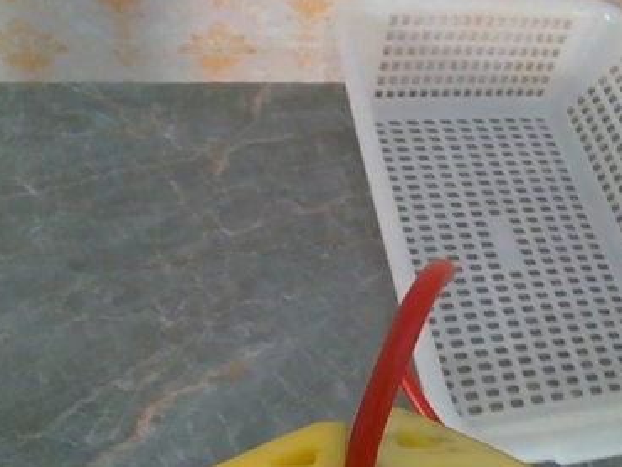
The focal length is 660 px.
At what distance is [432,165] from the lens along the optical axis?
1.788 feet

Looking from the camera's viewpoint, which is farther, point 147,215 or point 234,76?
point 234,76

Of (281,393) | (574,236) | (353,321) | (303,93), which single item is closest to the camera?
(281,393)

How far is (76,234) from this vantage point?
0.476 metres

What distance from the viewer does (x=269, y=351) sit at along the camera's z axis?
0.453m

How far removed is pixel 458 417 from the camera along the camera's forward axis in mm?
339

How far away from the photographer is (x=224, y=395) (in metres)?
0.435

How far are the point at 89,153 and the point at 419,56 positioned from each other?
0.272 meters

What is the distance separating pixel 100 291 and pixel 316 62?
0.847 feet

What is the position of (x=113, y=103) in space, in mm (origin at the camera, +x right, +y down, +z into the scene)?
(-158, -105, 537)

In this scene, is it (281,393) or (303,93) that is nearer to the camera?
(281,393)

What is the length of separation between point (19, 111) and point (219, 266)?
0.661ft

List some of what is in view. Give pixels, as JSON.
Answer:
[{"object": "single red wire", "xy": [390, 368]}]

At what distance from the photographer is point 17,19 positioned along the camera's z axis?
48.3 centimetres

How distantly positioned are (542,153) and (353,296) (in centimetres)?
22.6

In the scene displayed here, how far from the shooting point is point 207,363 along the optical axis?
1.456ft

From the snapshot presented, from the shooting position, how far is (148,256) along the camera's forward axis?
476mm

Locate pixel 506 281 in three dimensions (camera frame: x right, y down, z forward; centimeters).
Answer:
(15.0, 3.7, 49.9)
